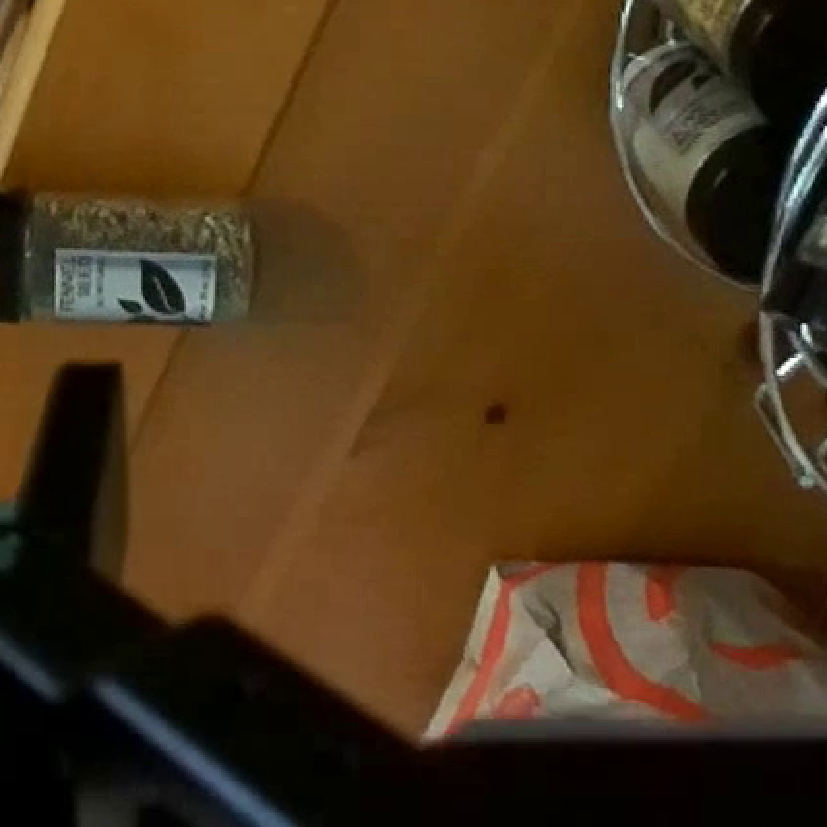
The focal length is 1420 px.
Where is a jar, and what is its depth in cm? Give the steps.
Position in the image: (86, 258)
Opposite edges: (116, 321), (117, 197)
Apparent size = √((117 - 116)² + (321 - 197)²) = 124 px
Physical size ≈ 4.1 cm
Distance = focal length · physical size / apparent size = 1420 · 4.1 / 124 = 47.0 cm
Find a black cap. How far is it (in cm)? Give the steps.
Position in the image: (8, 206)
Opposite edges: (2, 322), (4, 192)
Apparent size = √((4 - 2)² + (322 - 192)²) = 130 px
Physical size ≈ 4.2 cm
Distance = focal length · physical size / apparent size = 1420 · 4.2 / 130 = 45.9 cm
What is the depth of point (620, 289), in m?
0.53
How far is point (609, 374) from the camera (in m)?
0.54
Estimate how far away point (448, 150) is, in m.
0.49
